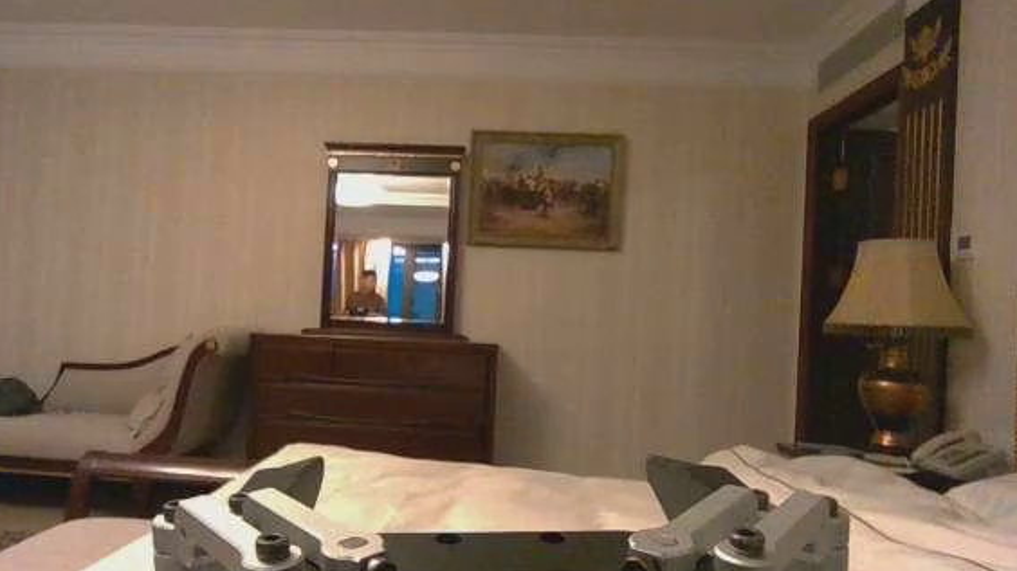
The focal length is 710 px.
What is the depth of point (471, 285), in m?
3.64
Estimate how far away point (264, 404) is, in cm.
321.9
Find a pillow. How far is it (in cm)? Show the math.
Pixel: (150, 402)
Edges: (132, 432), (161, 385)
Size in pixels = sqrt((161 - 132)^2 + (432 - 385)^2) = 55 px
Actual size ≈ 24.4 cm
Depth = focal length * actual size / size in pixels = 710 * 24.4 / 55 = 315.0 cm
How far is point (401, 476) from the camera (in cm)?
154.1
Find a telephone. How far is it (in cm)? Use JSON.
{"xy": [956, 456], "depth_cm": 198.0}
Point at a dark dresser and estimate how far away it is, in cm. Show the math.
Pixel: (383, 393)
Edges: (252, 395), (495, 399)
Size in pixels = sqrt((495 - 252)^2 + (399 - 395)^2) = 243 px
Actual size ≈ 110.0 cm
Depth = focal length * actual size / size in pixels = 710 * 110.0 / 243 = 321.4 cm
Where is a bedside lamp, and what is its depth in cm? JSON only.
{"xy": [897, 298], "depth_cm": 221.1}
